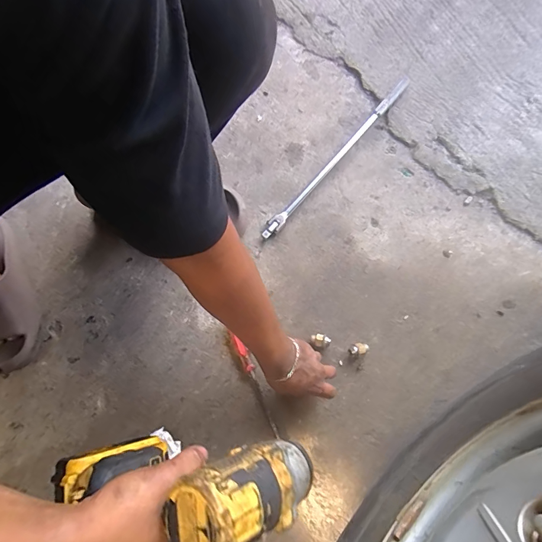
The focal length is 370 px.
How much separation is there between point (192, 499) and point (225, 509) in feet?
0.079

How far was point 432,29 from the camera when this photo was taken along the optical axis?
775 millimetres

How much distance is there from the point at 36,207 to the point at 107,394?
1.258ft

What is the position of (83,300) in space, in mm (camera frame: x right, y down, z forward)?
(-340, 53, 666)

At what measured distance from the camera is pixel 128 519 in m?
0.254

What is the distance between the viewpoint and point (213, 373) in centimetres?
64.0

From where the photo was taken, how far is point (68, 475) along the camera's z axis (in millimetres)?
346

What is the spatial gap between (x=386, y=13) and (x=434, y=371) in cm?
74.5

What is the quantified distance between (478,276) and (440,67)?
1.448 feet

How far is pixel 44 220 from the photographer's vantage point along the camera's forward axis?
0.706 metres

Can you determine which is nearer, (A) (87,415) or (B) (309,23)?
(A) (87,415)

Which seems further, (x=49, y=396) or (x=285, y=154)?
(x=285, y=154)

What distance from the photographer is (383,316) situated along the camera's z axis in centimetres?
67.3

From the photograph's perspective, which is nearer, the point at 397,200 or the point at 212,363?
the point at 212,363

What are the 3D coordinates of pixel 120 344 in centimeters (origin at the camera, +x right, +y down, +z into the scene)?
(-26.7, 13.0, 65.0)

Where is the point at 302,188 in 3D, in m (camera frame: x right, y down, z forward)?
(0.062, -0.162, 0.722)

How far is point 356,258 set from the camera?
69.6 cm

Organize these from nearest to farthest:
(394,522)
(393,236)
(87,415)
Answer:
(394,522)
(87,415)
(393,236)

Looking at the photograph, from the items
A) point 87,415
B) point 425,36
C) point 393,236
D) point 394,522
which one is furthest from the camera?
point 425,36

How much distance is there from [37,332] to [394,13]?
956 millimetres

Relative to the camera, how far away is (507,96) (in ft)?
2.416

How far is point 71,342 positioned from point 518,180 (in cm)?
89.5

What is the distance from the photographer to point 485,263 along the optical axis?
0.702 meters
